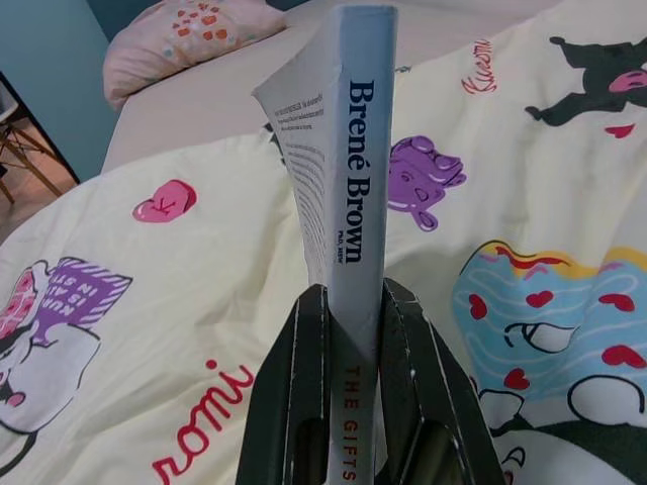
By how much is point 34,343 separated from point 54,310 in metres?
0.033

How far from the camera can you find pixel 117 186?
1.667ft

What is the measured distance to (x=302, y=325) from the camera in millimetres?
85

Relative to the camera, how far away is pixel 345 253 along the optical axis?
8.7 centimetres

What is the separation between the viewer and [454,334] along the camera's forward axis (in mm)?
248

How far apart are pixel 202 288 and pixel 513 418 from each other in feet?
0.789

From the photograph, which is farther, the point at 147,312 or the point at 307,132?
the point at 147,312

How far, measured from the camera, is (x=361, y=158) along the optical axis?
81mm

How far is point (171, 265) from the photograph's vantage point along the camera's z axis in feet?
1.225

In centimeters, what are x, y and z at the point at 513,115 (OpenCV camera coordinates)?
(19.0, -13.4, 42.8)

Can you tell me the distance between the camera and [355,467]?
0.110 metres

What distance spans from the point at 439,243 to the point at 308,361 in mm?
253

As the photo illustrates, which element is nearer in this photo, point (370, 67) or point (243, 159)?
point (370, 67)

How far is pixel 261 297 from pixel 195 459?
12.2 cm

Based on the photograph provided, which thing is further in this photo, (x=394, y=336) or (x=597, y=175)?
(x=597, y=175)

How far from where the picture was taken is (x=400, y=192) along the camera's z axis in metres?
0.370

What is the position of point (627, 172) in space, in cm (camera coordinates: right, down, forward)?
(23.5, -5.8, 32.6)

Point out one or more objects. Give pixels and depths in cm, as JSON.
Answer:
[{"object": "book", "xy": [356, 171], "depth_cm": 8.1}]
